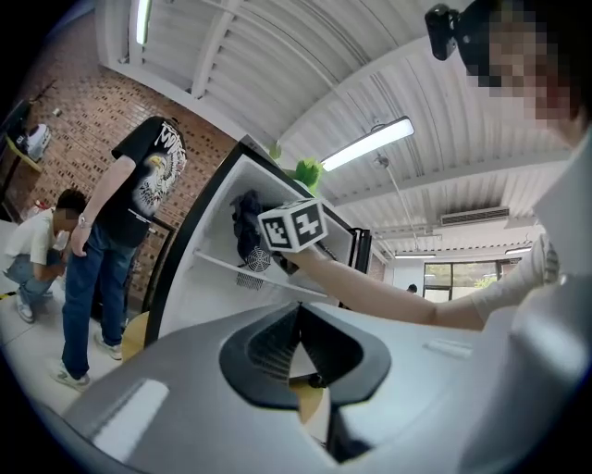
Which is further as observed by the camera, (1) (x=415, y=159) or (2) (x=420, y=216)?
(2) (x=420, y=216)

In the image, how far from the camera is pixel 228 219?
39.4 centimetres

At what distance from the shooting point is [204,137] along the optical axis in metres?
1.351

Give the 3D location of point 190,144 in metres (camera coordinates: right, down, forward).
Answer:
(-1.291, -1.051, 1.246)

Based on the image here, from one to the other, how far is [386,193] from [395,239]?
167.1cm

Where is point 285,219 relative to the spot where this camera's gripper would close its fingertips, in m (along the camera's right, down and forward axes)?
(-0.028, -0.073, 0.085)

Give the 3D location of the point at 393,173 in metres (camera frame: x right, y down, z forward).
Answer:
(1.481, -0.946, 1.871)

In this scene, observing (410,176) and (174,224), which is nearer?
(174,224)

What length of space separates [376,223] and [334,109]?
8.940 feet

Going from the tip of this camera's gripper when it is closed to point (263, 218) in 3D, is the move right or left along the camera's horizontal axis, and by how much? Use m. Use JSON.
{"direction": "left", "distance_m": 0.067}

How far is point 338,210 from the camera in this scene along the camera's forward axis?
3.129 metres

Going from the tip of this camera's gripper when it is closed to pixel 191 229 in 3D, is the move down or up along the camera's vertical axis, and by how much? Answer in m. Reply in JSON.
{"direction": "up", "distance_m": 0.060}

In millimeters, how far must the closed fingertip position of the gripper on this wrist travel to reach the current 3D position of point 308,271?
160

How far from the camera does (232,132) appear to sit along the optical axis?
5.202 ft

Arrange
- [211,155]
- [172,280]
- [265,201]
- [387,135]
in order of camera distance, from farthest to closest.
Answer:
[211,155], [387,135], [265,201], [172,280]

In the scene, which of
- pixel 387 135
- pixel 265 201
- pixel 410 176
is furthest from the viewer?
pixel 410 176

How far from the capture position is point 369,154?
173.9 centimetres

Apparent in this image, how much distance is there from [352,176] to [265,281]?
2368 millimetres

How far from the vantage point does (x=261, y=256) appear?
44.3cm

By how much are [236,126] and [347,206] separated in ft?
8.333

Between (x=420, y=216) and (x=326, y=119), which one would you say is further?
(x=420, y=216)

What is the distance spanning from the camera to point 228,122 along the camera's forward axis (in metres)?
1.529

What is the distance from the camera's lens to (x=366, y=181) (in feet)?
7.382

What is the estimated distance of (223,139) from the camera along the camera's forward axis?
1.504 m

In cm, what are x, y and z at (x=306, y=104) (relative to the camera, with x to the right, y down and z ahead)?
(8.7, -156.4, 133.8)

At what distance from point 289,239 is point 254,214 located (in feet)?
0.518

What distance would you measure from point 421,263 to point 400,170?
3.215m
